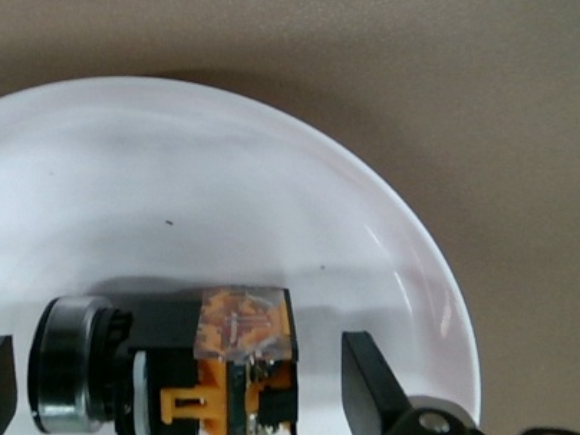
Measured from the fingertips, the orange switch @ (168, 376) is 1.2 inches away.
